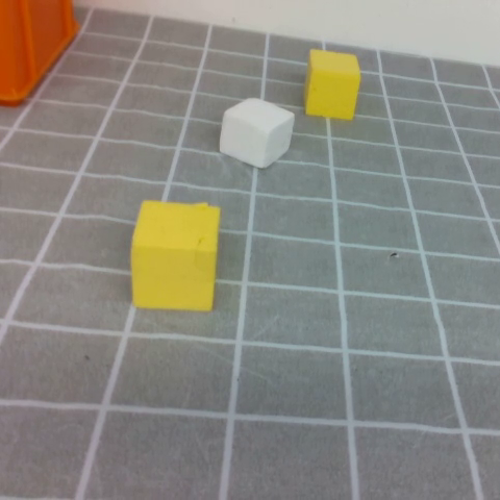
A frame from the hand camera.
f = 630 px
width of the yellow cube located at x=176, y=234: 35mm
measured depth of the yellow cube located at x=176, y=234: 276mm
